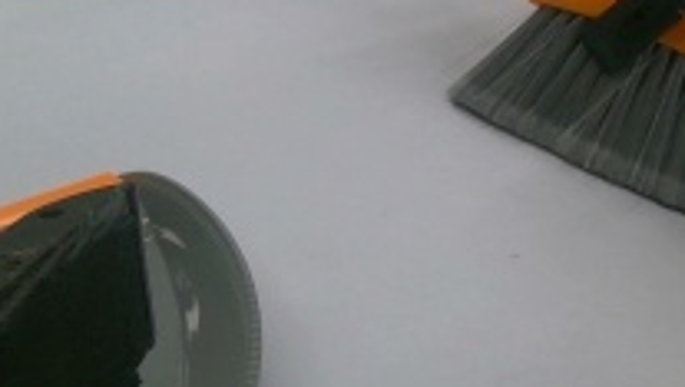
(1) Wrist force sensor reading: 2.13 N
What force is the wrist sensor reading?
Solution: The wrist force sensor reads 2.13 N.
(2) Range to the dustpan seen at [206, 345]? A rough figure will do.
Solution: 208 mm
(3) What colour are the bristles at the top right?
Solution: Dark grey
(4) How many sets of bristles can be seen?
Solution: Just one
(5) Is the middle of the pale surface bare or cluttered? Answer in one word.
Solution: Bare
